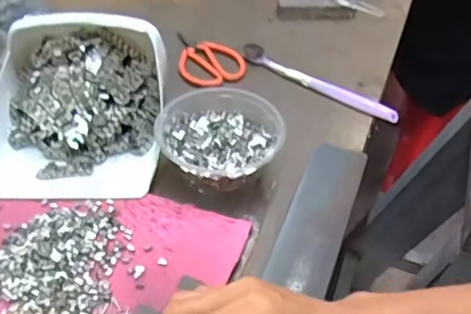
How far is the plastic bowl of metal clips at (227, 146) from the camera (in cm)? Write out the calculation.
Edges: (154, 135), (286, 135)
Actual size ≈ 11.5 cm
Size in pixels = 286 - 154 = 132 px
Focal length ≈ 540 px
Distance from the camera = focal length * actual size / size in pixels = 540 * 11.5 / 132 = 47.0 cm
